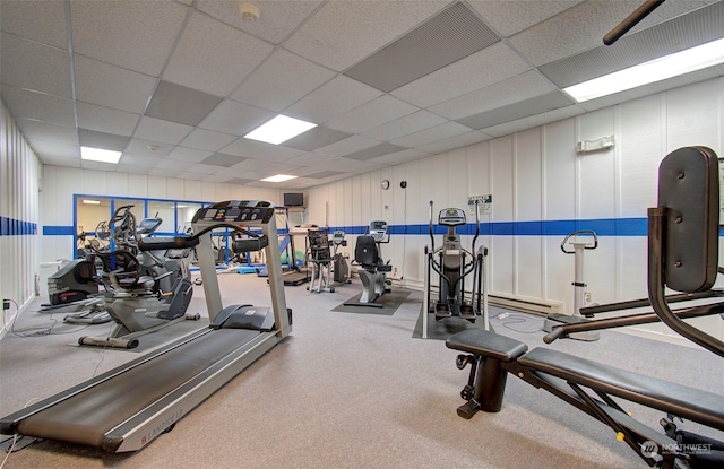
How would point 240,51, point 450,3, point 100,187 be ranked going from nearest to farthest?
1. point 450,3
2. point 240,51
3. point 100,187

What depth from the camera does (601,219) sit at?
3.67 meters

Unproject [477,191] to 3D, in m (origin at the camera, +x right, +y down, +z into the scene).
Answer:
(1.95, -0.72, 5.03)

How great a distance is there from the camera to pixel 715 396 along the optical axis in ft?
4.38

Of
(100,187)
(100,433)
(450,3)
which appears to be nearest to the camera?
(100,433)

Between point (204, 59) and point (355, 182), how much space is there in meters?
5.32

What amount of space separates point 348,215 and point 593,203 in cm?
541

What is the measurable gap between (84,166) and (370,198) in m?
6.47

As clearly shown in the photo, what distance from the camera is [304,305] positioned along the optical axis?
4.81m

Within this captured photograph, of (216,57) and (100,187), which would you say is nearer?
(216,57)

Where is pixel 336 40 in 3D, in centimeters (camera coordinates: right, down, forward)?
(-20, -153, 235)

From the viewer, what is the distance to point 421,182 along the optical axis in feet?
19.7

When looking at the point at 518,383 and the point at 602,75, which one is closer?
the point at 518,383

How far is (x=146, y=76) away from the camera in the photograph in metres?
2.85

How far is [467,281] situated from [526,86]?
3.24m

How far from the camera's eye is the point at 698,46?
8.14ft

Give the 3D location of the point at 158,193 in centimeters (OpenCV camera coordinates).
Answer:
(-536, -108, 789)

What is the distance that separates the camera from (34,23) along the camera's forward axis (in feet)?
6.97

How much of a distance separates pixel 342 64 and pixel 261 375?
9.08 ft

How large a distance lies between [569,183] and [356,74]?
123 inches

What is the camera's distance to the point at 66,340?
3.22m

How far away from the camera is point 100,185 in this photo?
707cm

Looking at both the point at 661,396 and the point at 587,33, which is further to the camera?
the point at 587,33
